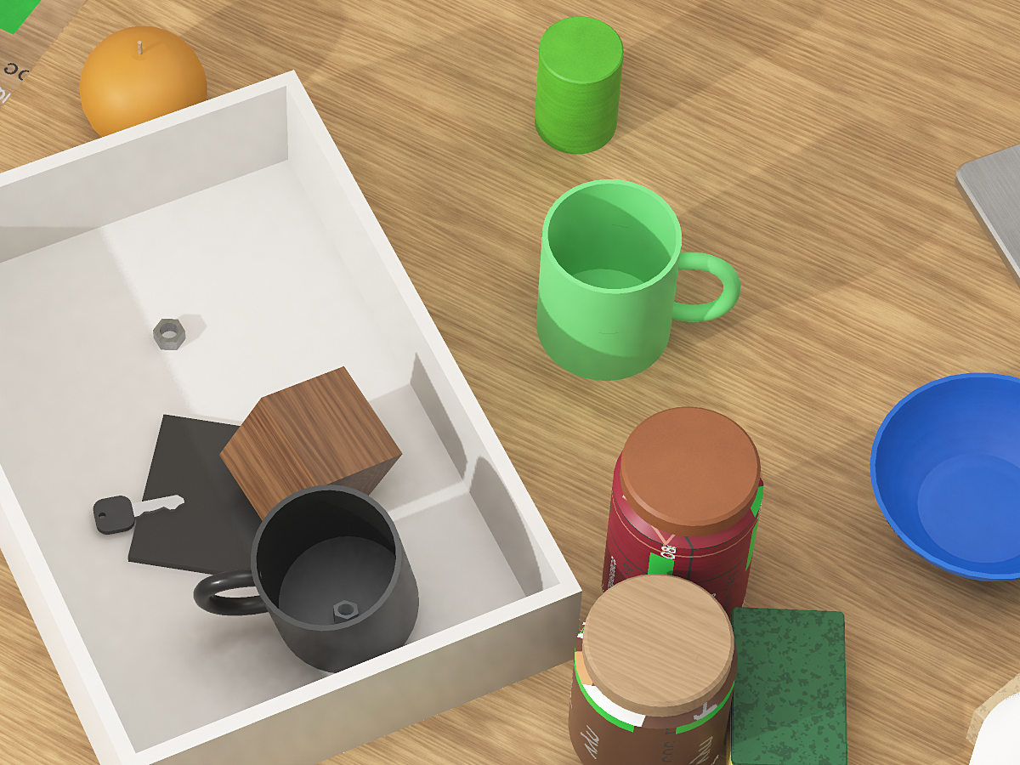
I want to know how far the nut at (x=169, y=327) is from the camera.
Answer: About 6.9 ft
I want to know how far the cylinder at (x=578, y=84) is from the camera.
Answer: About 7.0 ft
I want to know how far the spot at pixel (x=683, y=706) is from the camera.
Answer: About 6.2 ft
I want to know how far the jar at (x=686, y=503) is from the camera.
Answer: About 6.3 ft
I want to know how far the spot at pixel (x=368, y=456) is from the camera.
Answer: About 6.6 ft
